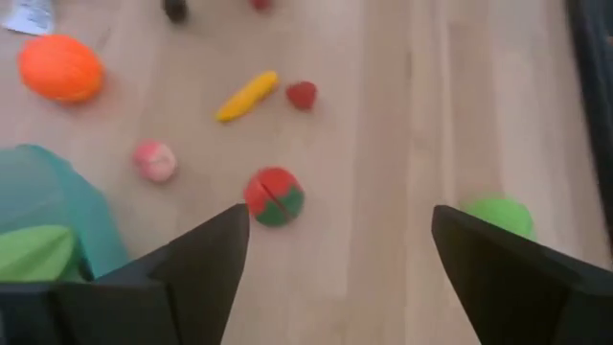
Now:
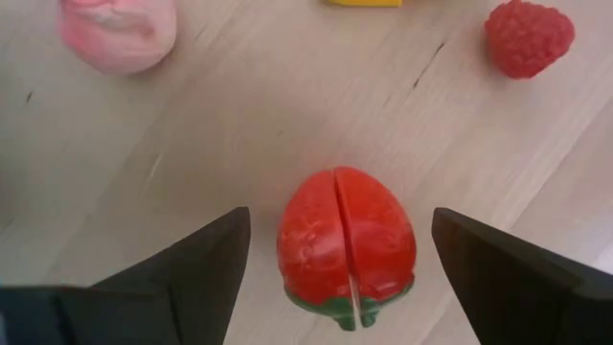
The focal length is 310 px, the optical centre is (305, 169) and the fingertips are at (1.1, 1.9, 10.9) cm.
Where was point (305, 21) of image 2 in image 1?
[219, 134]
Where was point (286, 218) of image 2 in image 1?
[245, 195]
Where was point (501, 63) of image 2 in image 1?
[299, 106]
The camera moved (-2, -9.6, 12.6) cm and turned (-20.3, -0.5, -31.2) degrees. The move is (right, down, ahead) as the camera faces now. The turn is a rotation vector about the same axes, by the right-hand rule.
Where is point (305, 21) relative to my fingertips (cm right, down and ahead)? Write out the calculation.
Same point in image 1: (219, 134)
Lens distortion: small
Without the rotation = (219, 134) rotated by (20.3, 0.5, 31.2) degrees = (277, -28)
Shift in y = -28 - 21 = -49 px
Pixels from centre = -28 - 169 = -197 px
Depth = (focal length * move down - pixels from centre * move ahead) / shift = (310 * (-9.6) - (-197) * 12.6) / (-49) = (-2976 - (-2482.2)) / (-49) = -493.8 / (-49) = 10.1 cm
Right of the camera = (x - centre x) * depth / focal length = (305 - 305) * 10.1 / 310 = 0.0 cm
Down from the camera = (y - centre y) * depth / focal length = (21 - 169) * 10.1 / 310 = -4.8 cm
From the fingertips = (right, down, depth) - fingertips = (0.0, -4.8, 10.1) - (1.1, 1.9, 10.9) = (-1.1, -6.7, -0.8) cm
Would closing now pinch that exact spot? no
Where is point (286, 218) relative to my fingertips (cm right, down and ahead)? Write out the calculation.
Same point in image 1: (245, 195)
Lens distortion: small
Without the rotation = (245, 195) rotated by (20.3, 0.5, 31.2) degrees = (270, 52)
Shift in y = 52 - 218 = -166 px
Pixels from centre = 52 - 169 = -117 px
Depth = (focal length * move down - pixels from centre * move ahead) / shift = (310 * (-9.6) - (-117) * 12.6) / (-166) = (-2976 - (-1474.2)) / (-166) = -1501.8 / (-166) = 9.0 cm
Right of the camera = (x - centre x) * depth / focal length = (286 - 305) * 9.0 / 310 = -0.6 cm
Down from the camera = (y - centre y) * depth / focal length = (218 - 169) * 9.0 / 310 = 1.4 cm
From the fingertips = (right, down, depth) - fingertips = (-0.6, 1.4, 9.0) - (1.1, 1.9, 10.9) = (-1.7, -0.5, -1.9) cm
Would closing now pinch that exact spot? maybe
